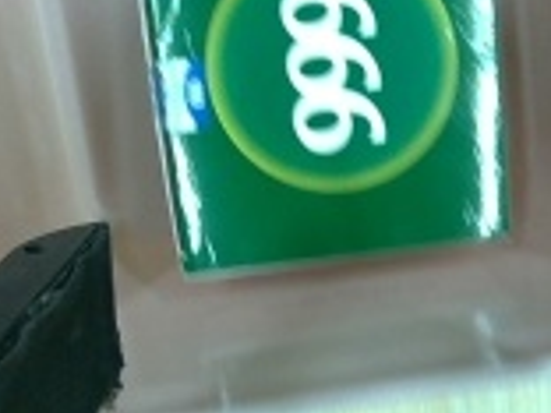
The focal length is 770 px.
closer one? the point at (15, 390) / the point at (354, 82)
The point at (15, 390)
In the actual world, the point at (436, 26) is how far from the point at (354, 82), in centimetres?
~1.8 cm
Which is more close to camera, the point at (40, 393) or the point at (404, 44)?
The point at (40, 393)
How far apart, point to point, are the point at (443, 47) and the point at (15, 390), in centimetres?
~9.7 cm
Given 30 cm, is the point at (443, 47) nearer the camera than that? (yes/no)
Yes
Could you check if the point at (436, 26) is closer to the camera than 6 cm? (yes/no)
No
